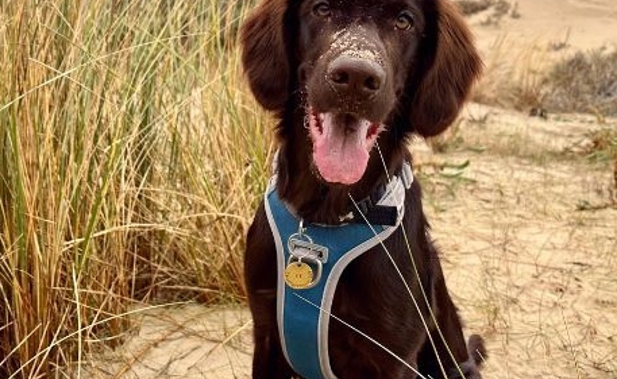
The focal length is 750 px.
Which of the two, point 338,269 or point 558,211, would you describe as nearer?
point 338,269

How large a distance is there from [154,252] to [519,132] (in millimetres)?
4275

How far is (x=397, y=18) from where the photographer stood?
6.56 ft

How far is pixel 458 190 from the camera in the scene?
4.71 metres

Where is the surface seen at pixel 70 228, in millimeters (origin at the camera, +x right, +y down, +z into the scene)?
(-716, 118, 2216)

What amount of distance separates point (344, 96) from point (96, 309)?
113 centimetres

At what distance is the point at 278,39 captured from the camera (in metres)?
2.08

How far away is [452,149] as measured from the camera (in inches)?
226

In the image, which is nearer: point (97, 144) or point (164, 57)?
point (97, 144)

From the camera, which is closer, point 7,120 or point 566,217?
point 7,120

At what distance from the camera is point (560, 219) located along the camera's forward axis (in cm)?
423

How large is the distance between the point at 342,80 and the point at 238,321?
1.35 m

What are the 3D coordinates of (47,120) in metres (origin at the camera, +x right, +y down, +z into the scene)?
(-0.74, -0.19, 2.07)

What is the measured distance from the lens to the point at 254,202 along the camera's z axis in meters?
2.90

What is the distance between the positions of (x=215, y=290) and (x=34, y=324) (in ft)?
2.74

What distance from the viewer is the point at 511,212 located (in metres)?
4.34

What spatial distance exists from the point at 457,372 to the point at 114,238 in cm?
117

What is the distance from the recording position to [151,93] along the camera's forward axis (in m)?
2.75

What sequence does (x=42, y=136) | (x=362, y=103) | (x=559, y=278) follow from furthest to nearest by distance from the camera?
(x=559, y=278) > (x=42, y=136) > (x=362, y=103)

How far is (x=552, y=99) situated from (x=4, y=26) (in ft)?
23.4

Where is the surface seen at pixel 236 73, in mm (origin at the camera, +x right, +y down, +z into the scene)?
(-300, -487, 3125)

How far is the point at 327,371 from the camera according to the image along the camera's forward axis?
1.88m

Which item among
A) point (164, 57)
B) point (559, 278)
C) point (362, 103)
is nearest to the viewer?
point (362, 103)
